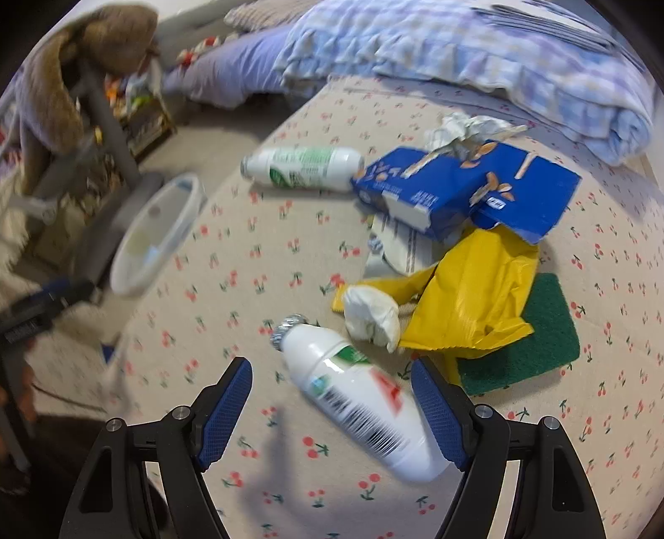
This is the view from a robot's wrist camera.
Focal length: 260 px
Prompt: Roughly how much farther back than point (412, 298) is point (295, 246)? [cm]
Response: 4.9 cm

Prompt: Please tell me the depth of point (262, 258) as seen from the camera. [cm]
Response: 20.5 cm

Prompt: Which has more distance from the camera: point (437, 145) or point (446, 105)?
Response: Point (446, 105)

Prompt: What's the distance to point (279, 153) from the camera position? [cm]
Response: 21.6 cm

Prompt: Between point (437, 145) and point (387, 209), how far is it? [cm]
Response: 8.4 cm

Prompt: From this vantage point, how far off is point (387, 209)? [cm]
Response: 17.3 cm

